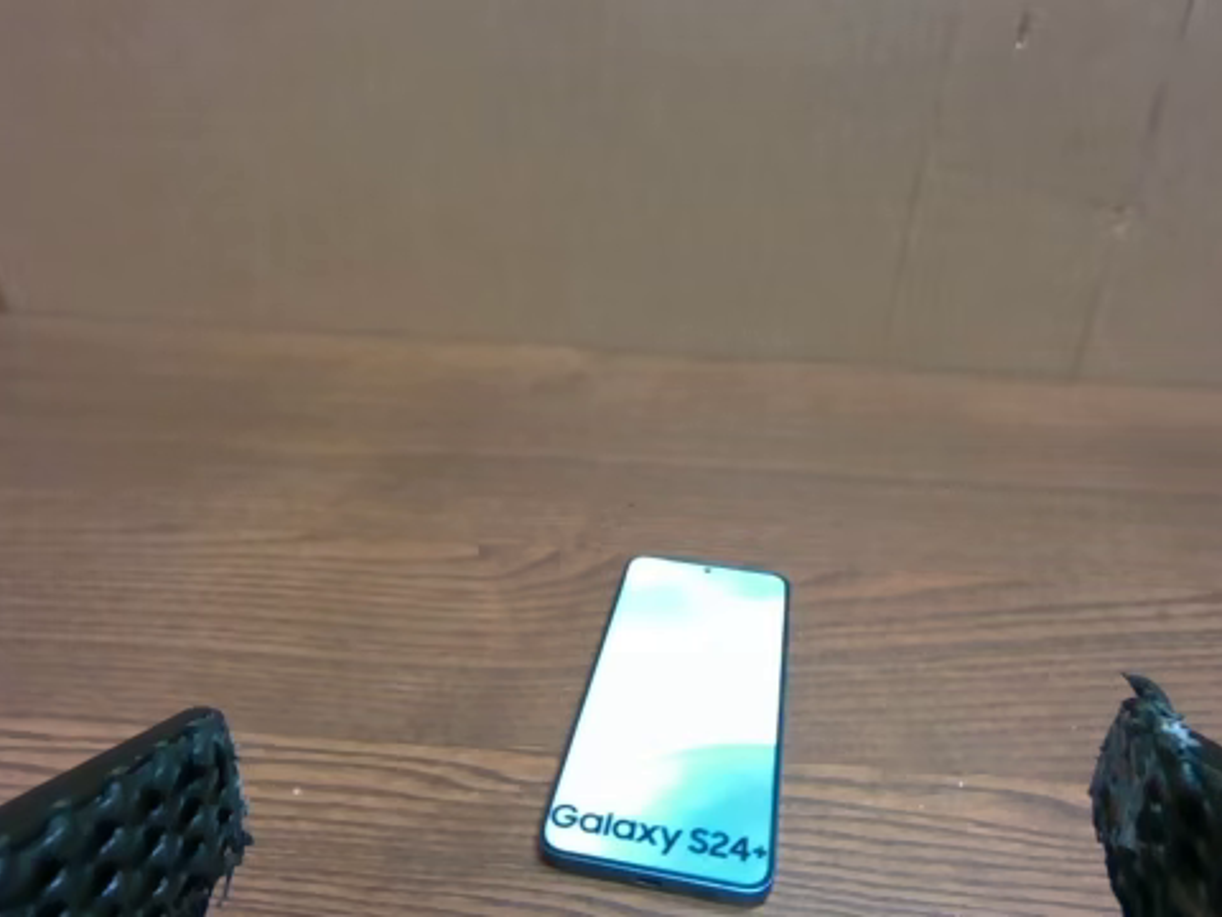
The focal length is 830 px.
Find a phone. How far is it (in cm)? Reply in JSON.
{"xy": [660, 811], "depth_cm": 27.1}
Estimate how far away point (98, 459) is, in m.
0.46
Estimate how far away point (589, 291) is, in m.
0.60
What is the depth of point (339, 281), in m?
0.60
